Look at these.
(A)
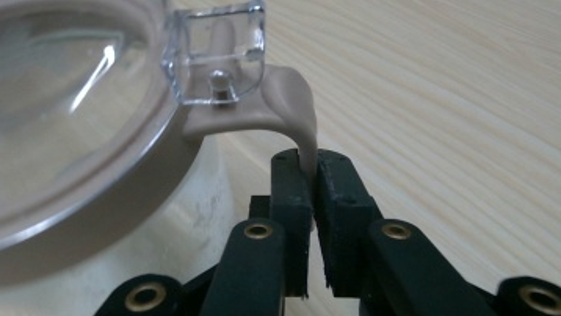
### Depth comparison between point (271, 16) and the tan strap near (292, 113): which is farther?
Comparing the tan strap near (292, 113) and point (271, 16), the more distant object is point (271, 16).

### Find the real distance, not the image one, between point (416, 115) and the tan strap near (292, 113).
A string stretched from point (416, 115) to the tan strap near (292, 113) would measure 12 centimeters.

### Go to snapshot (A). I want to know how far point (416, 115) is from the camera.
Point (416, 115) sits 18 centimeters from the camera.

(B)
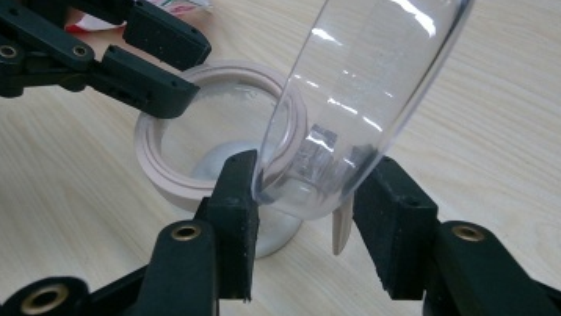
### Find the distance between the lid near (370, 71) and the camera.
The lid near (370, 71) is at a depth of 7 centimeters.

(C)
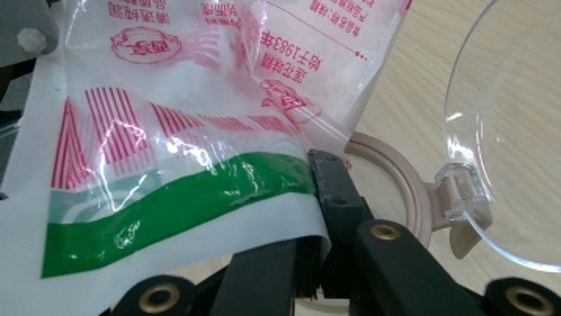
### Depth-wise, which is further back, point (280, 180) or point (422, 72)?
Between point (280, 180) and point (422, 72), the greater distance from the camera belongs to point (422, 72).

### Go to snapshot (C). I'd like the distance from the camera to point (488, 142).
The distance between the lens and point (488, 142) is 25 centimeters.

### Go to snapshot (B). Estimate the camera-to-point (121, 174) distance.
Point (121, 174) is at a depth of 25 centimeters.

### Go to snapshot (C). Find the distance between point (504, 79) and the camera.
The camera sees point (504, 79) at a depth of 28 centimeters.

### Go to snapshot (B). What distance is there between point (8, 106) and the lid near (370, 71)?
Measured in 3D, the distance from point (8, 106) to the lid near (370, 71) is 34 centimeters.

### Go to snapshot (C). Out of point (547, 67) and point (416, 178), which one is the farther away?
When point (547, 67) and point (416, 178) are compared by camera distance, the farther is point (547, 67).

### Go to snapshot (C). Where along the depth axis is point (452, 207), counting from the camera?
Relative to the camera, point (452, 207) sits at a depth of 13 centimeters.

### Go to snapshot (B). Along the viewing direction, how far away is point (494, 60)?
Seen from the camera, point (494, 60) lies at a depth of 29 centimeters.

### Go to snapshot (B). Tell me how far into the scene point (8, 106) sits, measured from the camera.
The estimated depth of point (8, 106) from the camera is 29 centimeters.

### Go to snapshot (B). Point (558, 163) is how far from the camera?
Point (558, 163) is at a depth of 24 centimeters.

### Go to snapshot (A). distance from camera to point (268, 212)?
From where the picture was taken, point (268, 212) is about 9 centimeters away.

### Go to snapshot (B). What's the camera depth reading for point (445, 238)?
From where the picture was taken, point (445, 238) is about 7 centimeters away.

